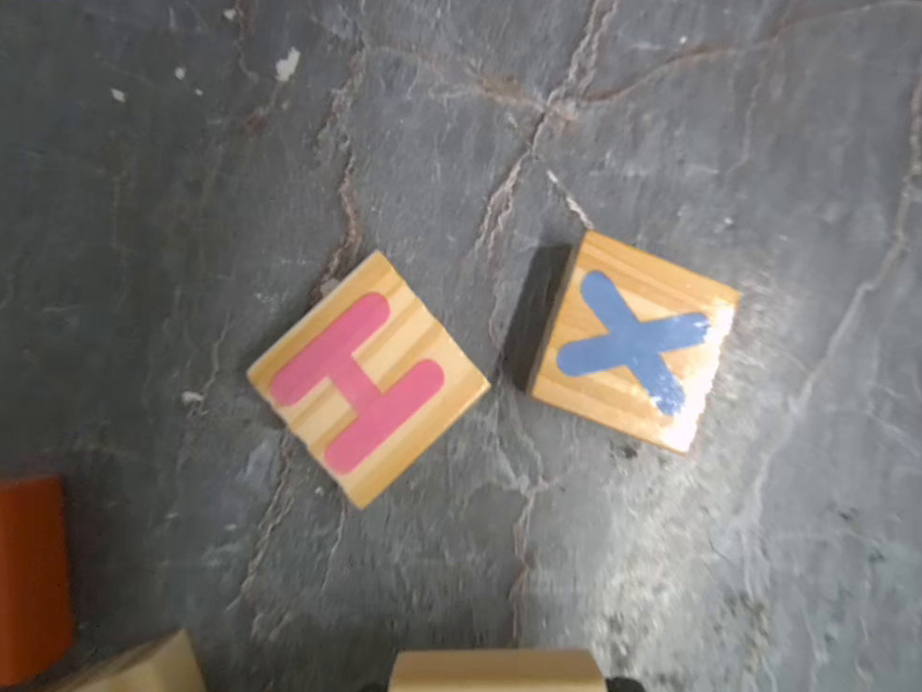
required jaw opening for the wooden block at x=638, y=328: 3.0 cm.
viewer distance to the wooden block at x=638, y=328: 11.1 cm.
